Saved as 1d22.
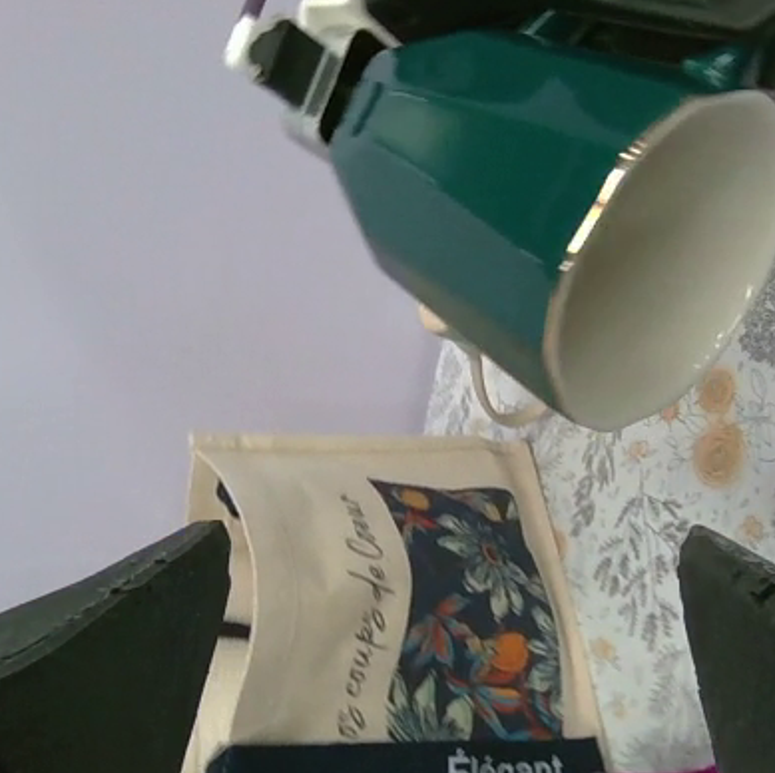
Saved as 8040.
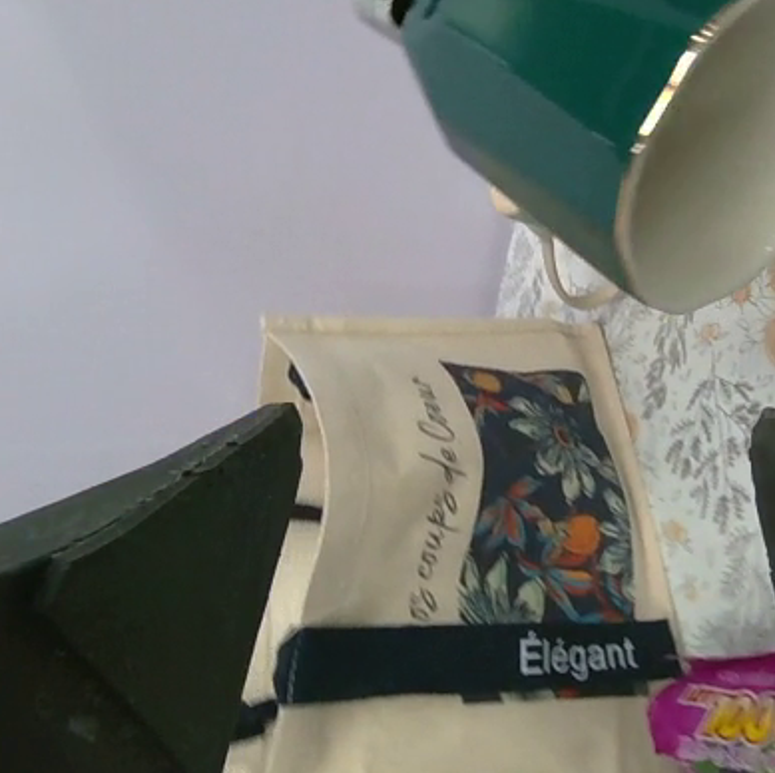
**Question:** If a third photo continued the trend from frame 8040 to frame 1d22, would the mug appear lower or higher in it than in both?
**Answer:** Lower

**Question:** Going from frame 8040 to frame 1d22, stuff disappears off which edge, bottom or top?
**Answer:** Bottom

